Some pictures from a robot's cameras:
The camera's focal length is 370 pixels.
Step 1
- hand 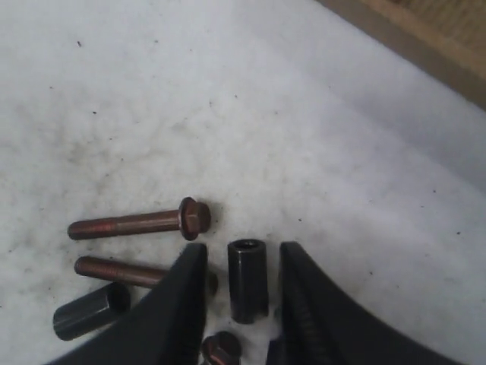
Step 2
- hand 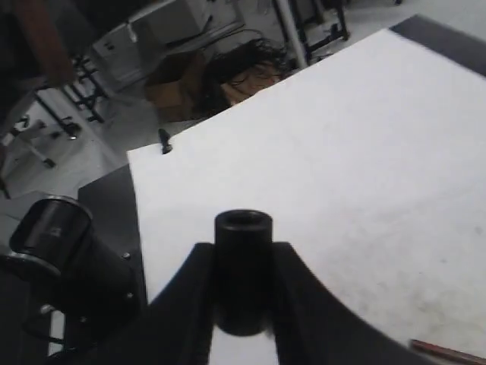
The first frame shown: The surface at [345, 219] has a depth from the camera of 16.9 centimeters.
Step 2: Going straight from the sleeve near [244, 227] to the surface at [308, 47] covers 214.2 centimeters.
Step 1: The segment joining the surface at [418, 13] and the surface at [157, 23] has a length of 11.7 centimeters.
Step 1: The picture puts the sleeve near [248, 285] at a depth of 16.4 centimeters.
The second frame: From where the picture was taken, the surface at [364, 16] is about 225.3 centimeters away.
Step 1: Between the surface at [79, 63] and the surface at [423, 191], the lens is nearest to the surface at [423, 191].
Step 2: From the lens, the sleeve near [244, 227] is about 10.5 centimeters away.
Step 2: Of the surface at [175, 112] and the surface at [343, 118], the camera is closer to the surface at [343, 118].
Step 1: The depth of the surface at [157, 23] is 18.1 centimeters.
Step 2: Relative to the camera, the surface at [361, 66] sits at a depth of 71.3 centimeters.
